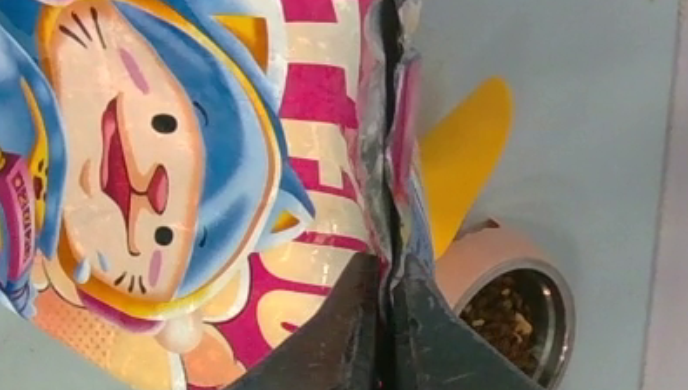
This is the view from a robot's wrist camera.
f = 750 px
Question: the surface at (518, 263) further from lens than the surface at (448, 387)
a) Yes
b) No
Answer: a

Question: what's the real distance the surface at (363, 364) to the surface at (389, 188)
a) 1 inch
b) 3 inches
c) 4 inches
d) 2 inches
Answer: d

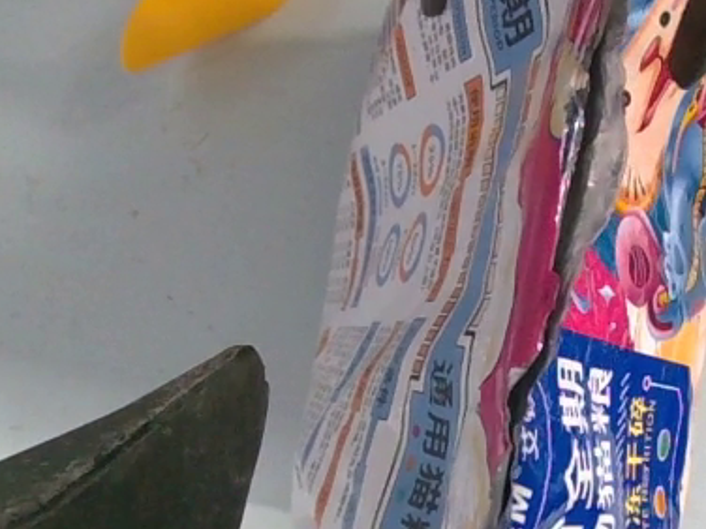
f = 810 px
Question: the surface at (25, 143) further from lens than the surface at (626, 417)
a) Yes
b) No
Answer: a

Question: what's the real distance the surface at (646, 471) to the surface at (626, 417)
A rough figure will do.
Answer: 1 inch

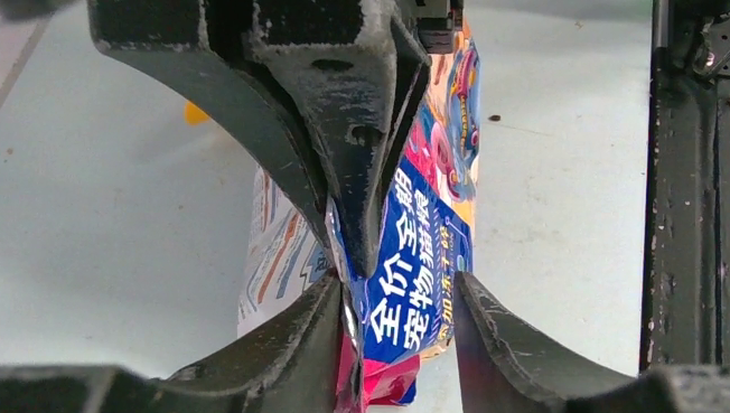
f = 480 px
Question: the surface at (679, 249) further from lens than the surface at (2, 299)
a) No
b) Yes
Answer: a

Question: what's the real distance the surface at (186, 318) to the surface at (726, 251)
a) 9 inches
b) 4 inches
c) 2 inches
d) 20 inches
Answer: d

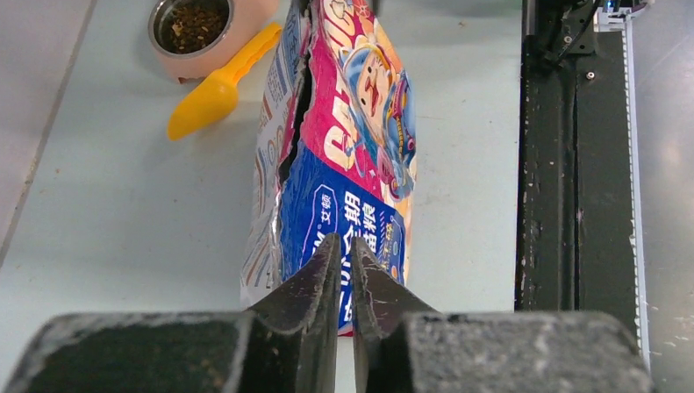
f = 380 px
Question: the surface at (96, 48) further from lens than the surface at (206, 224)
a) Yes
b) No
Answer: a

Question: what's the real distance the surface at (594, 185) to the surface at (382, 33)
a) 18 inches
b) 13 inches
Answer: b

